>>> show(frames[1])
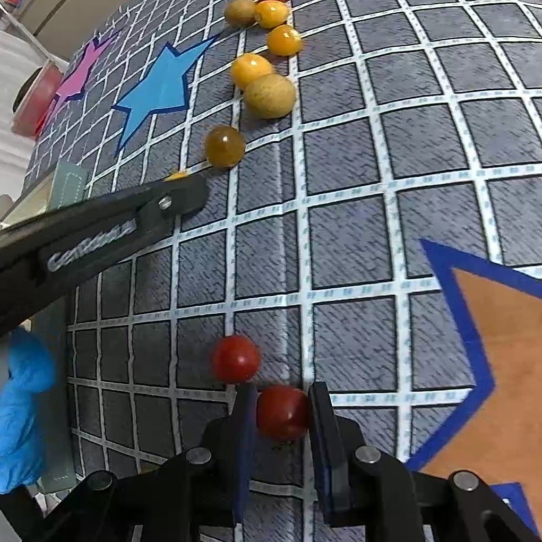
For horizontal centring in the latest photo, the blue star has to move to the right.
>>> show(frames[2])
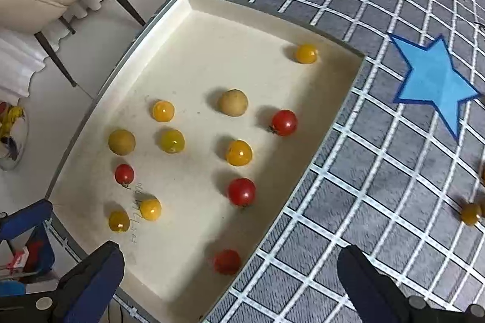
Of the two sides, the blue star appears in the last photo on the right.
